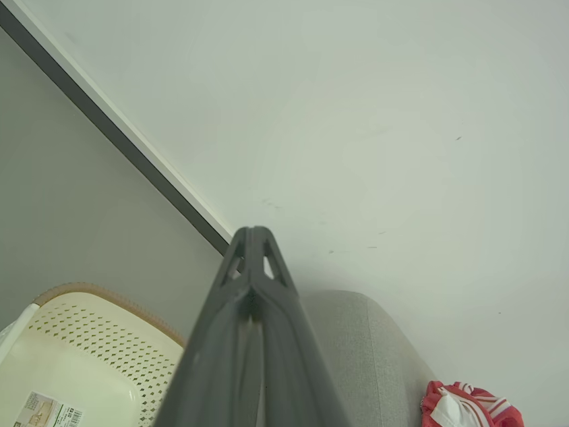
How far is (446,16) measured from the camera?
1.674 feet

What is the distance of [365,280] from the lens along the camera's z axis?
0.85m

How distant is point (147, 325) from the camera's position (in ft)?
1.38

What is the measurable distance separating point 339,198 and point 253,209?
0.630 ft

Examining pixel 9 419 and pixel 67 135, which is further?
pixel 67 135

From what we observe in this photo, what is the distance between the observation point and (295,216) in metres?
0.75

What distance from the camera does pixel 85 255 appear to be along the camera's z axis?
52.0 cm

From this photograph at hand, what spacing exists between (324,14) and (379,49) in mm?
104

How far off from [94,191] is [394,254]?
2.191 feet

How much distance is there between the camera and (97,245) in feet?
1.80

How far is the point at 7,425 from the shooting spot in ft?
1.14

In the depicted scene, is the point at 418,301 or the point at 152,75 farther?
the point at 418,301

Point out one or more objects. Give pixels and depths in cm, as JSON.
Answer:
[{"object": "clothing", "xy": [469, 418], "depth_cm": 54.0}]

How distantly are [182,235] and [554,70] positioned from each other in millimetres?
748

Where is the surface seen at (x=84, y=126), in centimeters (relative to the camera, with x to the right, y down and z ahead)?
(-40.5, -17.8, 62.1)

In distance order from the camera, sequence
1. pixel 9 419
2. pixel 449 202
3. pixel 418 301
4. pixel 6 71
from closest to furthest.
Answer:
pixel 9 419 < pixel 6 71 < pixel 449 202 < pixel 418 301

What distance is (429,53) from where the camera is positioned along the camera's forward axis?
21.32 inches

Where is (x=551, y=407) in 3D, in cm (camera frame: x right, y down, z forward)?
(94.1, 68.3, 116.2)
